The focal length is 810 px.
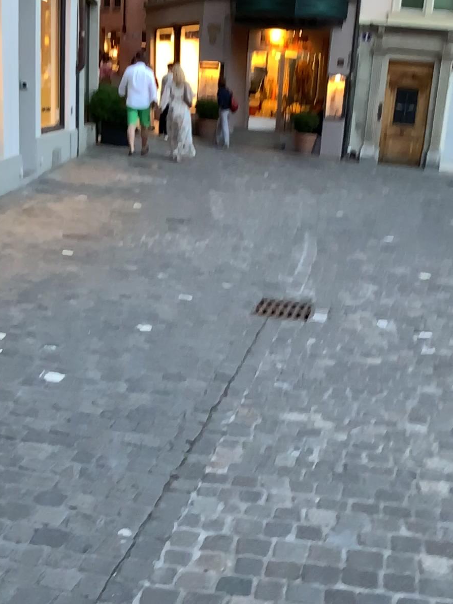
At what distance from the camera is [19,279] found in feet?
16.0

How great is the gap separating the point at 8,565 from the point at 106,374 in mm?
1576

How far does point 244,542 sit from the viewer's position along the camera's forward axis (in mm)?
2461

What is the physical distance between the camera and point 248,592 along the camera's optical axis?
221 centimetres

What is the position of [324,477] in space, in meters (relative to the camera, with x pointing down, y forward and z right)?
(0.64, 2.89, 0.35)

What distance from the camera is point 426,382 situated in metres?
3.82

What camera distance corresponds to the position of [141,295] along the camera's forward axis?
15.8 ft

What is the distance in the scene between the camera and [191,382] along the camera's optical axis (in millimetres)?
3794

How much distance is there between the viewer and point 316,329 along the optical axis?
15.1 ft

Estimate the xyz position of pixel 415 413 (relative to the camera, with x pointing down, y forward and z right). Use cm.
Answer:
(48, 346, 82)

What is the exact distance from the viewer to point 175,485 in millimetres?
2805

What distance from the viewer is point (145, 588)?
7.24 feet

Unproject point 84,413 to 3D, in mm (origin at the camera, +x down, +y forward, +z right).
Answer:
(455, 3337, -579)
